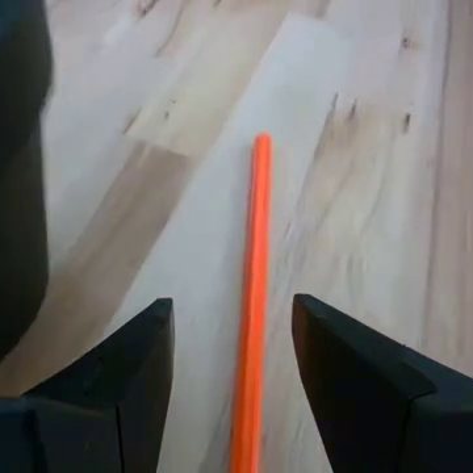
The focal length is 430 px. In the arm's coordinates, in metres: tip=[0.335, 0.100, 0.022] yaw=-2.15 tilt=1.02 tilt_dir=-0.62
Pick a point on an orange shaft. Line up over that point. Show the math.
Orange shaft: pixel (250, 363)
Spot straight below the gripper: (217, 364)
Gap right in the image ≈ 0.010 m
Gap up in the image ≈ -0.001 m
Image right, in the arm's axes = (cos(yaw), sin(yaw)) = (cos(-2.15), sin(-2.15)) = (-0.547, -0.837)
Image up, in the arm's axes = (-sin(yaw), cos(yaw)) = (0.837, -0.547)
Move = gap right · image right + gap up · image up = 0.010 · (-0.547, -0.837) + (-0.001) · (0.837, -0.547) = (-0.006, -0.008) m
New position = tip + move = (0.335, 0.100) + (-0.006, -0.008) = (0.329, 0.092) m
Length of the move = √((-0.006)² + (-0.008)²) = 0.010 m
Lined up before moving (within 0.02 m)? 0.010 < 0.02, so yes
